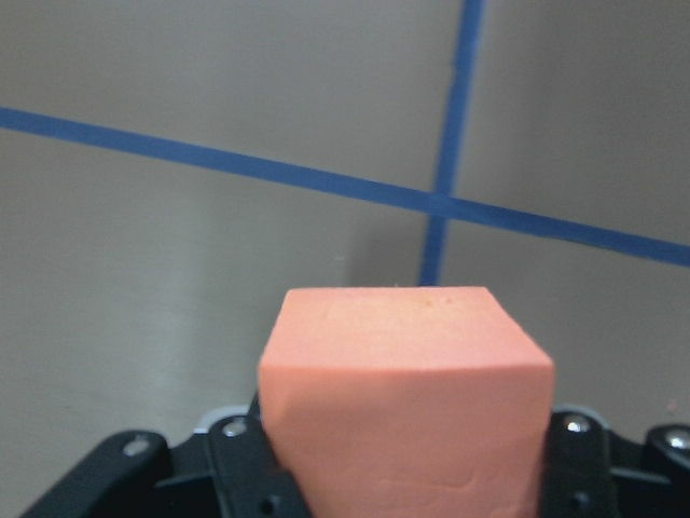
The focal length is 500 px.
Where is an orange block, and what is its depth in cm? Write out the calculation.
Position in the image: (405, 396)
Endpoints: (260, 402), (551, 402)
Apparent size = 551 - 260 = 291 px
Actual size ~ 6.2 cm
Depth = focal length * actual size / apparent size = 500 * 6.2 / 291 = 10.7 cm
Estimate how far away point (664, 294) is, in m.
0.233
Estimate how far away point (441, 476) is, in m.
0.107
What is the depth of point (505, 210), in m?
0.234
